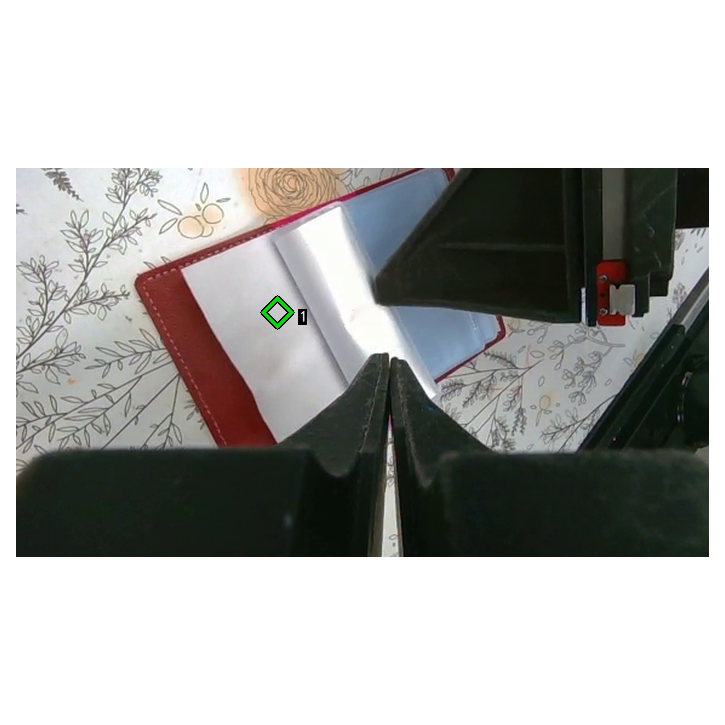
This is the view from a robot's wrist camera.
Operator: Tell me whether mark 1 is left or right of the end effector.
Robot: My answer: left.
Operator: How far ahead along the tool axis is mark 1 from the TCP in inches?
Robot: Around 2.0 inches forward.
